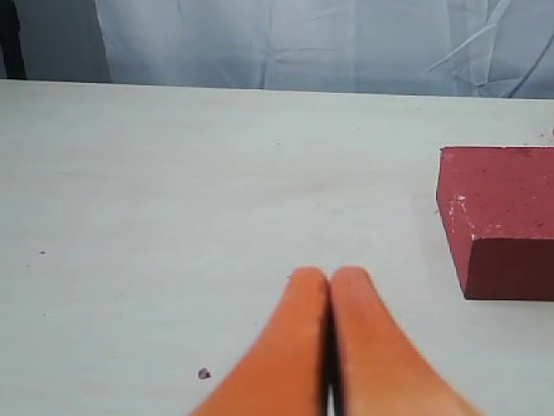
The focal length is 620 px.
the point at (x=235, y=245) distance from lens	18.1 inches.
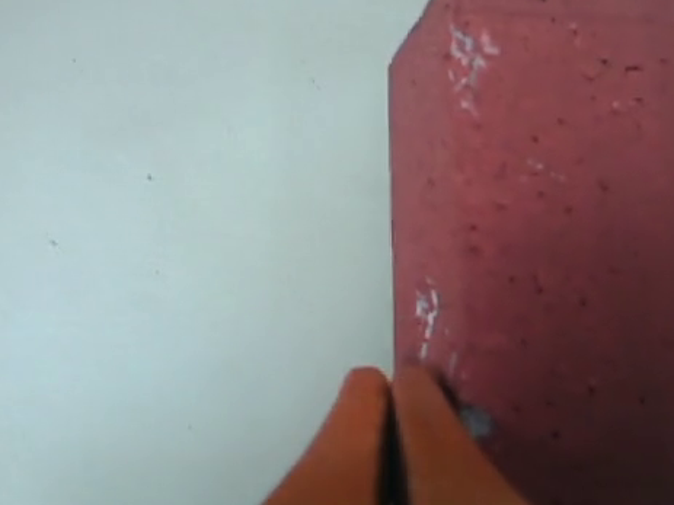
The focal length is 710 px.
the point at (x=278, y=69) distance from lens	6.7 inches.
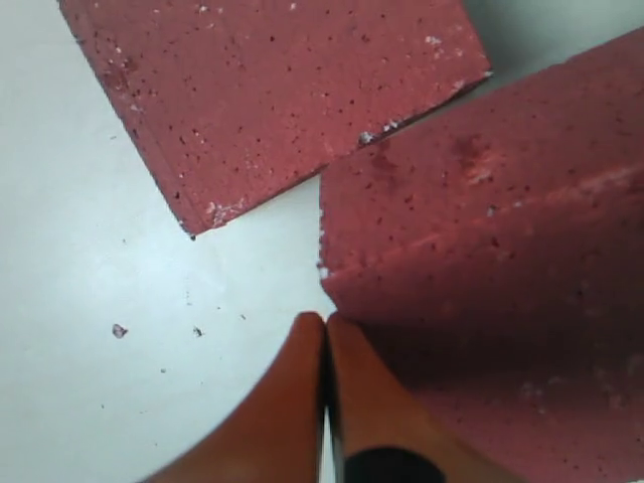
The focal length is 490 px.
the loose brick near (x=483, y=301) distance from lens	4.1 inches.
